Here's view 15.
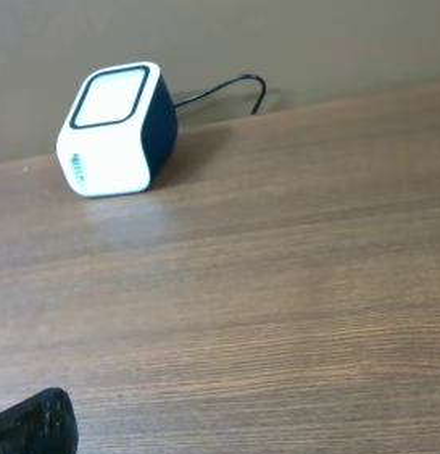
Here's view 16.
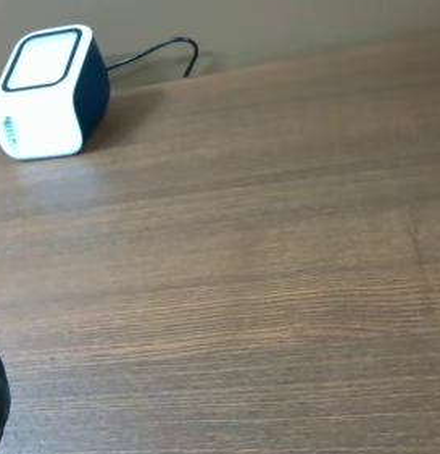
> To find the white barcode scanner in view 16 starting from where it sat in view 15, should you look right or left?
left
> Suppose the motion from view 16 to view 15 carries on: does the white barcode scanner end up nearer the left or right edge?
right
